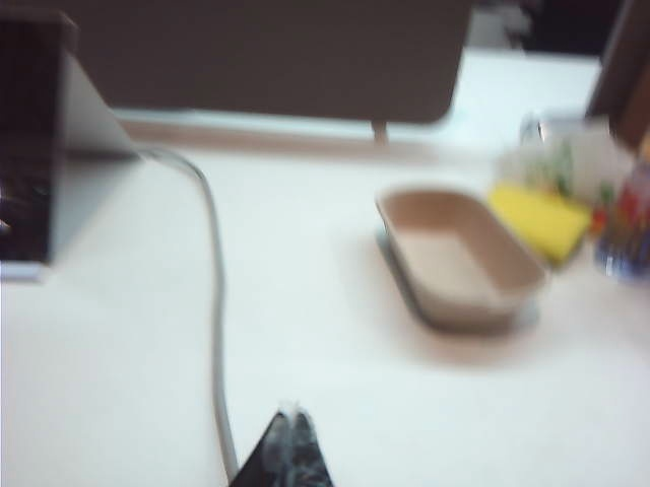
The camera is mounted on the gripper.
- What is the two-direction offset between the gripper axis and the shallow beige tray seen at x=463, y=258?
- right by 135 millimeters, down by 173 millimeters
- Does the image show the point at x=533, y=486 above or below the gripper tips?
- below
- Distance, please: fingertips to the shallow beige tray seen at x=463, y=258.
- approx 392 millimeters
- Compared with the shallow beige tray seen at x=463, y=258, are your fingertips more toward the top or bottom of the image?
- bottom
